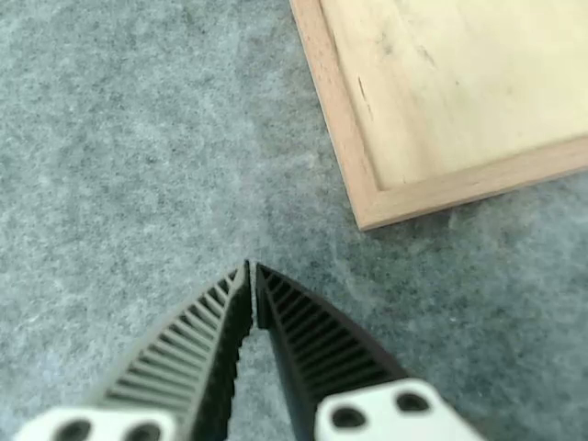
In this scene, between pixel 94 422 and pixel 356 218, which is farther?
pixel 356 218

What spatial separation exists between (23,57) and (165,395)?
0.175 meters

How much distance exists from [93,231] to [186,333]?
87 mm

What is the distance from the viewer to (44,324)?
0.157 metres

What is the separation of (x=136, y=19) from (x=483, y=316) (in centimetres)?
18.2

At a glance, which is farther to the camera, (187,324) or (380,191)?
(380,191)

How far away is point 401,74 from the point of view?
0.159 metres

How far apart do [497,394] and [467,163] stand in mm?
78

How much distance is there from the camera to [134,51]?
177mm

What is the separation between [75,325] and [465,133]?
16.0cm

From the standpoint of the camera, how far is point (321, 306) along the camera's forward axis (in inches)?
4.18

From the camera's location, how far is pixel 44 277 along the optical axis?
161 mm

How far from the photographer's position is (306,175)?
0.157 meters

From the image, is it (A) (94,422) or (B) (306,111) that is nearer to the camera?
(A) (94,422)

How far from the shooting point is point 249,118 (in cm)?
16.4

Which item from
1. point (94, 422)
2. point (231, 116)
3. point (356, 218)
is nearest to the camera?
point (94, 422)

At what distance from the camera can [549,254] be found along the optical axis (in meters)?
0.141

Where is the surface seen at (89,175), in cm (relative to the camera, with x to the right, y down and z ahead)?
(-8.1, -1.9, 16.7)

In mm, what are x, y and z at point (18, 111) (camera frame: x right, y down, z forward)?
(-116, -47, 177)

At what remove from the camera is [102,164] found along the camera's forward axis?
6.60 inches

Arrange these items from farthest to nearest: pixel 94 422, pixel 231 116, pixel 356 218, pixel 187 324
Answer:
pixel 231 116, pixel 356 218, pixel 187 324, pixel 94 422

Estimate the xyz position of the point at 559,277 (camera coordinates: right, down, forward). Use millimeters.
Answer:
(90, 18, 140)

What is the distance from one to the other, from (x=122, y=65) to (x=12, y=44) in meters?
0.056
